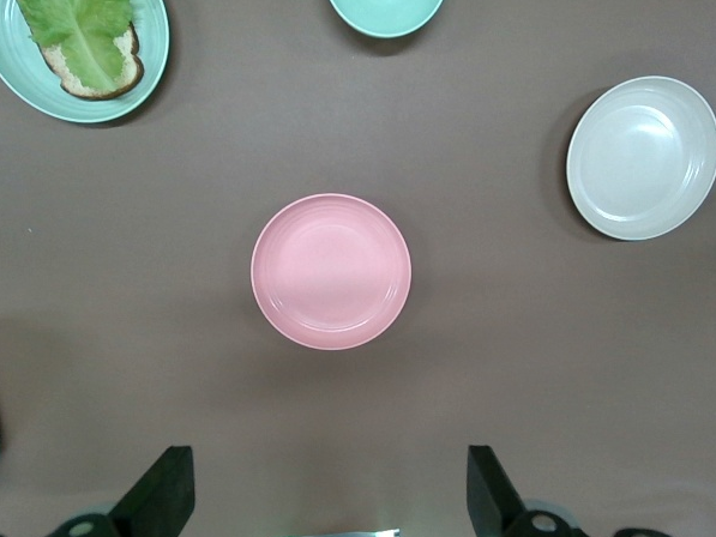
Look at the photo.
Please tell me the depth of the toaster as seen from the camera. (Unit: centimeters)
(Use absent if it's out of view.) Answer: absent
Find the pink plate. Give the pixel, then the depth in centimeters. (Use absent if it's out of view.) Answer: (331,271), 59.6 cm
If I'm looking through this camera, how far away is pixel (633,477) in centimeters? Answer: approximately 68.6 cm
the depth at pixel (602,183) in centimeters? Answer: approximately 59.0 cm
